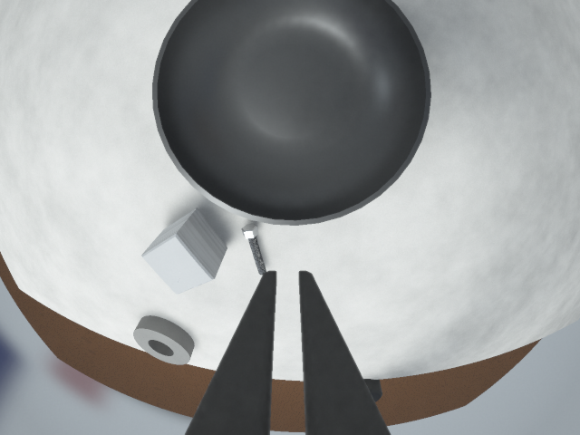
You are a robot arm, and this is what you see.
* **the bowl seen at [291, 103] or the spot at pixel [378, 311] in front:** the bowl seen at [291, 103]
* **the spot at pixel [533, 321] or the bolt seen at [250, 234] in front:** the bolt seen at [250, 234]
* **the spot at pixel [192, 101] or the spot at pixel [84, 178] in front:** the spot at pixel [192, 101]
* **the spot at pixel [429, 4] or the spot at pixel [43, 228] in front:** the spot at pixel [429, 4]
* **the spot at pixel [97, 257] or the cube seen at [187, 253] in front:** the cube seen at [187, 253]
